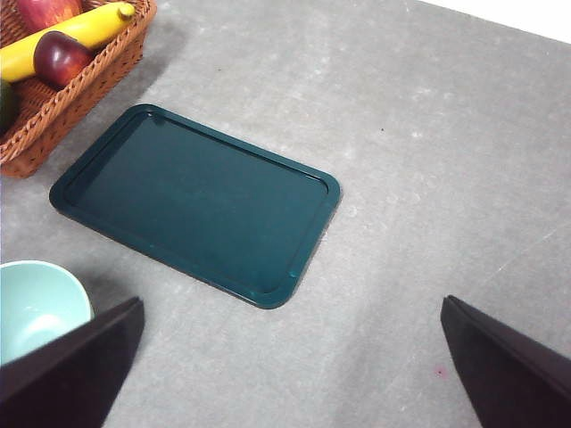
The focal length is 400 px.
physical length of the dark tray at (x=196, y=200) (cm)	27.3
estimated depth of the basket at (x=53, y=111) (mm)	397
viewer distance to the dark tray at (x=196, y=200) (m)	0.417
